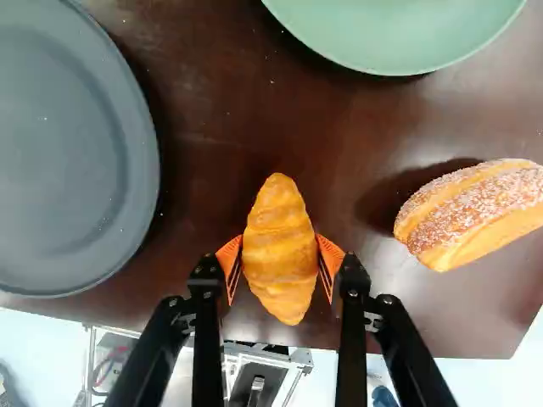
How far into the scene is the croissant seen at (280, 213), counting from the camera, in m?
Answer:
0.155
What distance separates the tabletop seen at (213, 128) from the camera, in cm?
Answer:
16.9
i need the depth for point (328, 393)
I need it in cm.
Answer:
138.3
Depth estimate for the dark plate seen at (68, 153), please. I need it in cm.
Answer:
16.1
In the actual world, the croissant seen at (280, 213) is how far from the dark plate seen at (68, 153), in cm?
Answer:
18.2
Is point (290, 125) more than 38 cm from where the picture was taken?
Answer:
no
